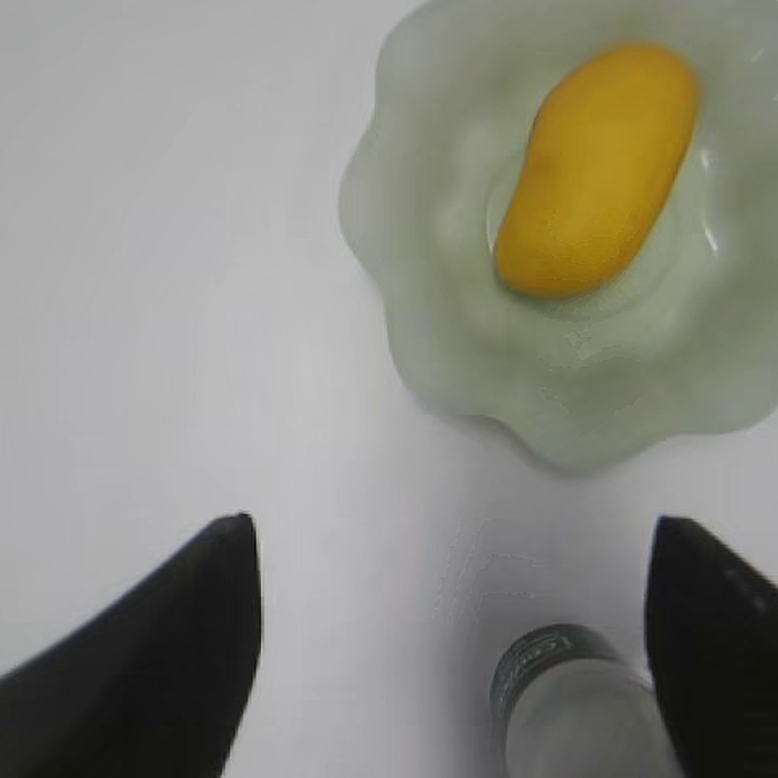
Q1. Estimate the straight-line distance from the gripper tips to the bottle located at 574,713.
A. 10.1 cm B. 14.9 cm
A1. B

